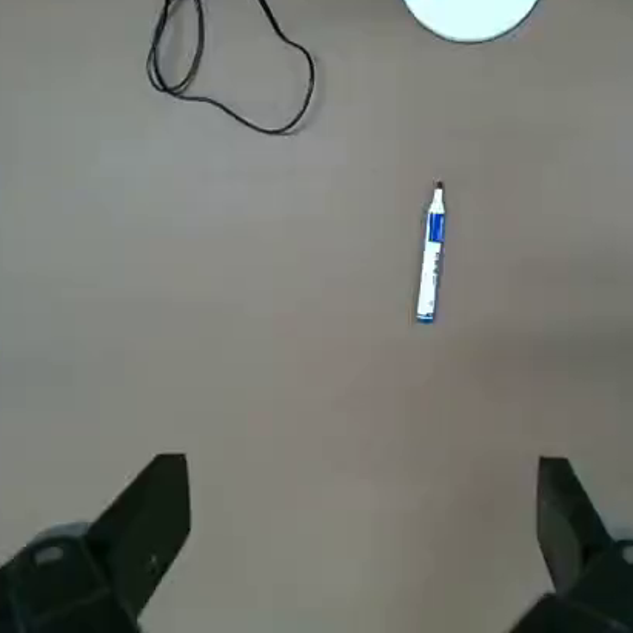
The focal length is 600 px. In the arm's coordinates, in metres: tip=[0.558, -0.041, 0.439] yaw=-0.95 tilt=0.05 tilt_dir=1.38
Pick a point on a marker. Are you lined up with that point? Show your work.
Marker: at (435, 216)
Spot straight below the gripper: (412, 282)
Gap right in the image ≈ 0.022 m
Gap up in the image ≈ 0.064 m
Image right, in the arm's axes = (cos(yaw), sin(yaw)) = (cos(-0.95), sin(-0.95)) = (0.582, -0.813)
Image up, in the arm's axes = (-sin(yaw), cos(yaw)) = (0.813, 0.582)
Move = gap right * image right + gap up * image up = 0.022 * (0.582, -0.813) + 0.064 * (0.813, 0.582) = (0.065, 0.019) m
New position = tip + move = (0.558, -0.041) + (0.065, 0.019) = (0.623, -0.022) m
Length of the move = sqrt(0.065^2 + 0.019^2) = 0.068 m
Lined up (within 0.02 m)? 0.068 >= 0.02, so no
